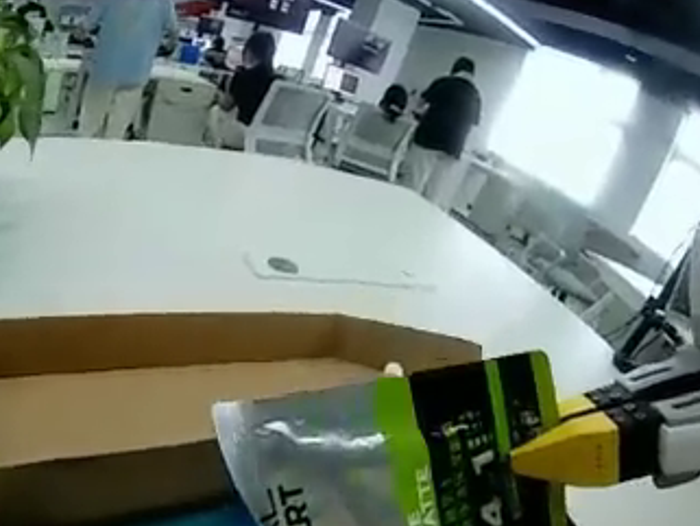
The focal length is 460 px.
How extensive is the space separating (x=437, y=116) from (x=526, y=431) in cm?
349.9

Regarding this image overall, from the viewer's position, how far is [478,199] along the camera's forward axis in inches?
190.38

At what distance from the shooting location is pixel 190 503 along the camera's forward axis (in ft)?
0.62

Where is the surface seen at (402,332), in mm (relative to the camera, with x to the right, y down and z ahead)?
(41, 53, 352)

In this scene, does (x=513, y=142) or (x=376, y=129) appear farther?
(x=513, y=142)

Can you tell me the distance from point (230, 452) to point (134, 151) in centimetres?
88.1

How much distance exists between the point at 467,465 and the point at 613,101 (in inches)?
205.70

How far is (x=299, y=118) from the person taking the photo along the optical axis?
266.5 cm

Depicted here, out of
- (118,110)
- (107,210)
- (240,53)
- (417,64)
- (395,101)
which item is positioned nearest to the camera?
(107,210)

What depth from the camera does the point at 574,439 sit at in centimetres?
15.7

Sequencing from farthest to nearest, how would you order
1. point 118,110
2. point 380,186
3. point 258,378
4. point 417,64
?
point 417,64, point 118,110, point 380,186, point 258,378

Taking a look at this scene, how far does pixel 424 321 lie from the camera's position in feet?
1.90

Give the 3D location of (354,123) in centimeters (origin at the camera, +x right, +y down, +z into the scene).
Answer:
(5.0, -101.3, 322.3)

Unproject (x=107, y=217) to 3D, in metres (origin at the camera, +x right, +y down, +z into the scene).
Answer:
(-0.309, -0.073, 0.541)

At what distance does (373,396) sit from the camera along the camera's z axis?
0.15 metres

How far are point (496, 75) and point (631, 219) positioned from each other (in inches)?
94.81

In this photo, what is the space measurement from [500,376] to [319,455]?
0.09 m

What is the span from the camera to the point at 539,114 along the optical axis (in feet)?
15.72

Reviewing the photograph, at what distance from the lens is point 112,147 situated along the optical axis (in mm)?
832

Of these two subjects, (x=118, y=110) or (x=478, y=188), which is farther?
(x=478, y=188)

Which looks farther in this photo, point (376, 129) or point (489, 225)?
point (489, 225)

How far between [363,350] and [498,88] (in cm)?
563.6

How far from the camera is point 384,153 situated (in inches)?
133.88
